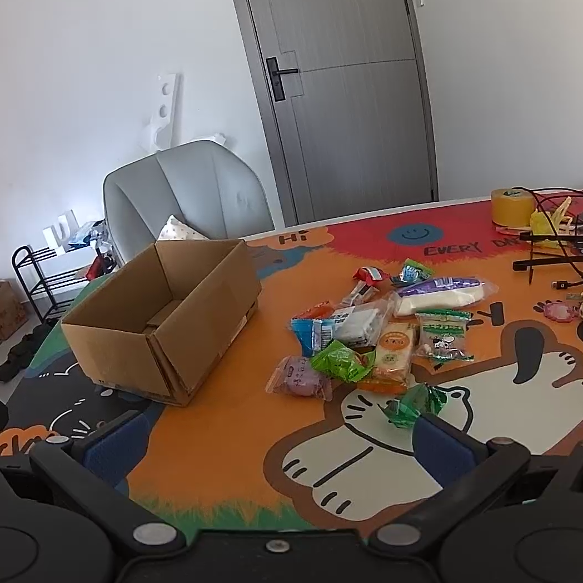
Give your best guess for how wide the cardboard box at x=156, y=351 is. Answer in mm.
About 245 millimeters.
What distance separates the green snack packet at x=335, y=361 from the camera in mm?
About 386 millimeters.
